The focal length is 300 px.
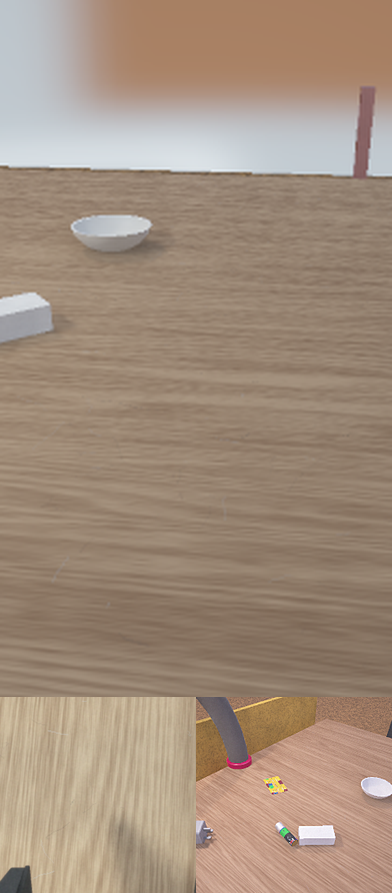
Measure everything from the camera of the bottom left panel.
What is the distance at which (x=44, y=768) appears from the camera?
0.268 meters

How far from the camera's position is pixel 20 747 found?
27.0 centimetres

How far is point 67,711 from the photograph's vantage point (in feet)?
0.890

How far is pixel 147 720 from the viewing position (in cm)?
26.9

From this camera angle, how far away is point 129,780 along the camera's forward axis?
0.265 m

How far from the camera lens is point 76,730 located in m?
0.270

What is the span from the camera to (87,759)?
26.8 centimetres

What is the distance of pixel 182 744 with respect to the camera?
0.874 ft

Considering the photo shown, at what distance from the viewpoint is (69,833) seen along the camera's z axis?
264 millimetres
